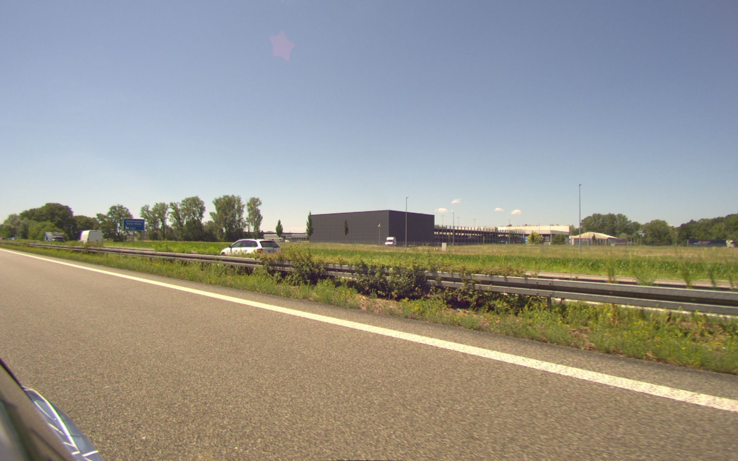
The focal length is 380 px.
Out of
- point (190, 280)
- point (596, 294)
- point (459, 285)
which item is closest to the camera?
point (596, 294)

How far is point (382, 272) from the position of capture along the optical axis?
357 inches

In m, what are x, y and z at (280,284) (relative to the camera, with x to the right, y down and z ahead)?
(-2.61, 1.68, 12.03)

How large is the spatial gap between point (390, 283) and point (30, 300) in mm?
8413

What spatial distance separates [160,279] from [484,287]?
11.4 metres

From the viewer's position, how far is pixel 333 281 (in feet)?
37.2

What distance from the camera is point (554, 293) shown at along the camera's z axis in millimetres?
6557

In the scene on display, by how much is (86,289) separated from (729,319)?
14.7m

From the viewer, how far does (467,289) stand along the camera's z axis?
304 inches

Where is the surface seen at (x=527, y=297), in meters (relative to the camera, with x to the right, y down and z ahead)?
(3.12, 1.26, 7.28)

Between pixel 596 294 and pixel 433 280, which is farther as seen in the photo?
pixel 433 280

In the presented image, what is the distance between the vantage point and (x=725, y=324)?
20.7 ft

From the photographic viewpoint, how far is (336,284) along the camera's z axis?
10.5 metres

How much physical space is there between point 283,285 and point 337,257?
2128 millimetres

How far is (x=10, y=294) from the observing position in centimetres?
1012

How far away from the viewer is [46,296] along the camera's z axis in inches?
382

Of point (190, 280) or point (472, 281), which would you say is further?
point (190, 280)

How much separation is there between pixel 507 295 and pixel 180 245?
49.7ft

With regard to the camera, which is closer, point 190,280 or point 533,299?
point 533,299

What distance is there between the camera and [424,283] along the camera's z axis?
8.33 metres

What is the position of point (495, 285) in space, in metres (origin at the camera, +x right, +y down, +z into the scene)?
(2.53, 1.05, 7.34)

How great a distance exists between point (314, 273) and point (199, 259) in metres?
7.35

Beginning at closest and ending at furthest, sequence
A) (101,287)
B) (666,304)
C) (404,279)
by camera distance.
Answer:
(666,304) < (404,279) < (101,287)
